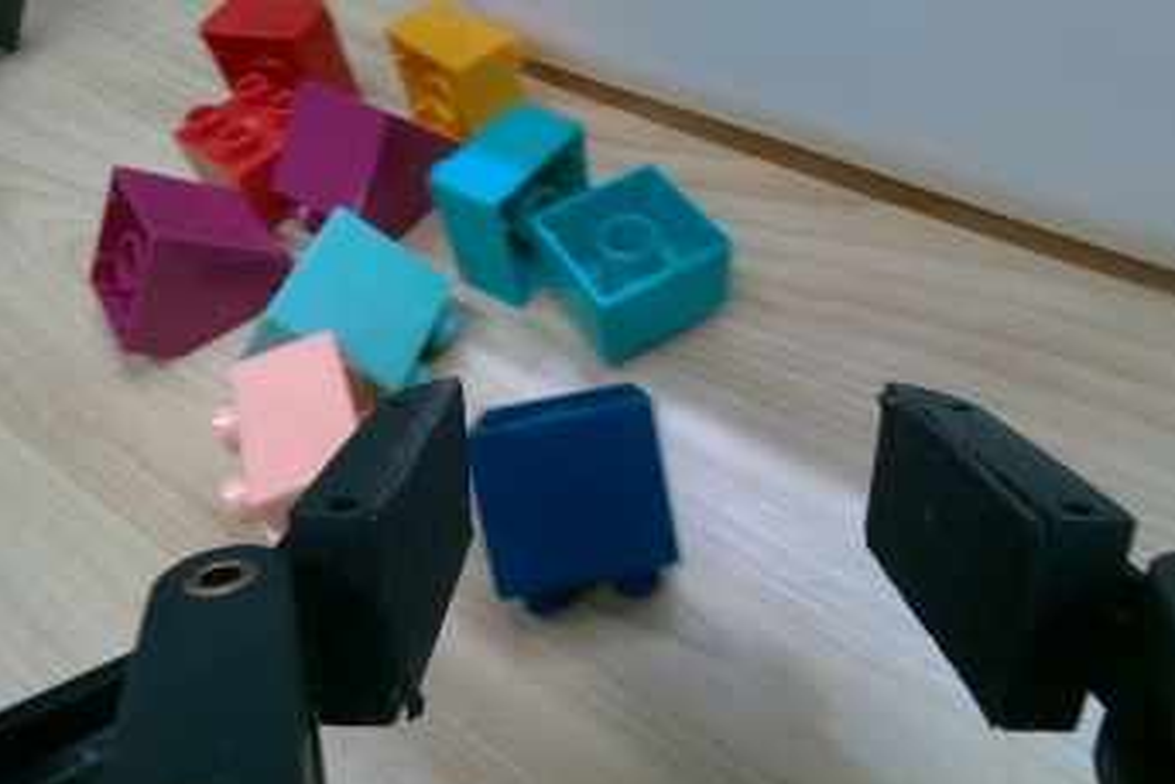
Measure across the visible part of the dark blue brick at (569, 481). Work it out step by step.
True size: about 3.2 cm
Endpoints: (554, 399), (590, 587)
Apparent size = sqrt((590 - 554)^2 + (587 - 399)^2) = 191 px
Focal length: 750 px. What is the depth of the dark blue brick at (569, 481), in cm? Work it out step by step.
Depth = focal length * true size / apparent size = 750 * 3.2 / 191 = 12.6 cm
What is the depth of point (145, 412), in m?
0.17
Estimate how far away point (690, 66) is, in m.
0.19
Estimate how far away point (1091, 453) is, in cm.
14.3
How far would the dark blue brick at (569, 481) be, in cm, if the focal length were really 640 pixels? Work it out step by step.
Depth = focal length * true size / apparent size = 640 * 3.2 / 191 = 10.7 cm
